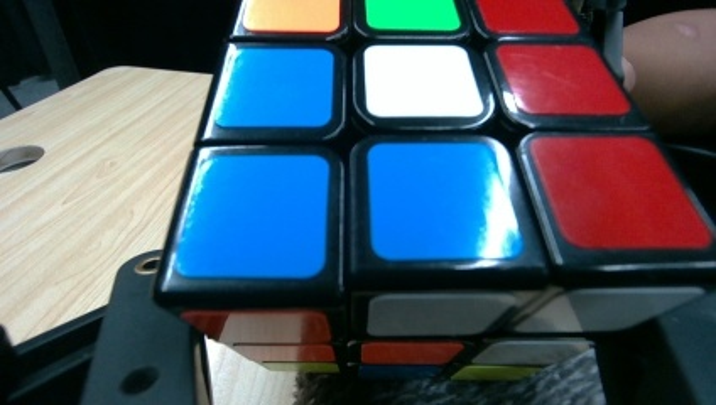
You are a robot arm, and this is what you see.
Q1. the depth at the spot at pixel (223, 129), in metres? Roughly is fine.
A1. Around 0.06 m.

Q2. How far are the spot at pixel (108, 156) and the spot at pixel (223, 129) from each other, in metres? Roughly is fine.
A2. Around 0.37 m.

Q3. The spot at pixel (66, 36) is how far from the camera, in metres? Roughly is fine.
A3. Around 1.04 m.

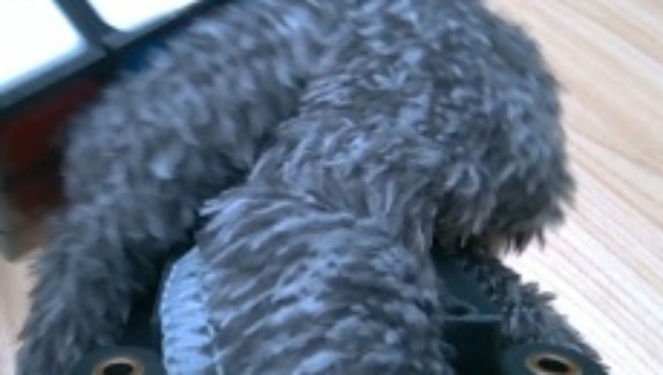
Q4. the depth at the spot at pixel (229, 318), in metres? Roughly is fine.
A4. Around 0.07 m.

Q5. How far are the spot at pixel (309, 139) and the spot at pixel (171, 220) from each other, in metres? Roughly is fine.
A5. Around 0.02 m.

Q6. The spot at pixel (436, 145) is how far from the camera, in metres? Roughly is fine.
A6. Around 0.09 m.

